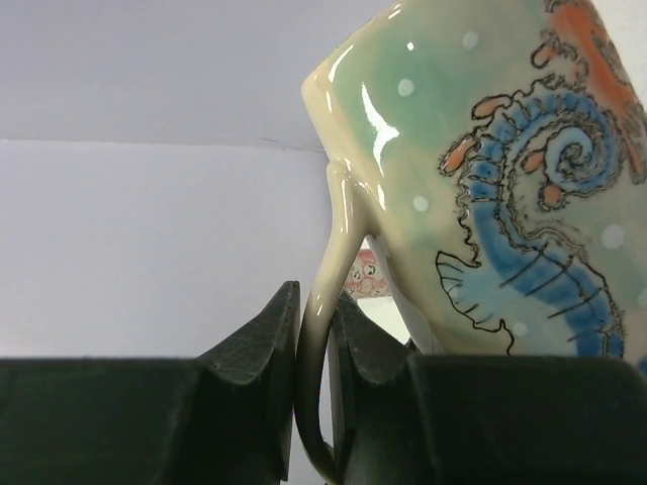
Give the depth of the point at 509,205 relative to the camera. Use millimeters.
92 mm.
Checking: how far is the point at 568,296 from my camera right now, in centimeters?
9.3 cm.
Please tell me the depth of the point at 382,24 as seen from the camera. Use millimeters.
94 mm.
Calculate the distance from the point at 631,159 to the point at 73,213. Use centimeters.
88.5 cm.
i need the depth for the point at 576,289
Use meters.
0.093 m.
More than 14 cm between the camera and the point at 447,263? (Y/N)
N.
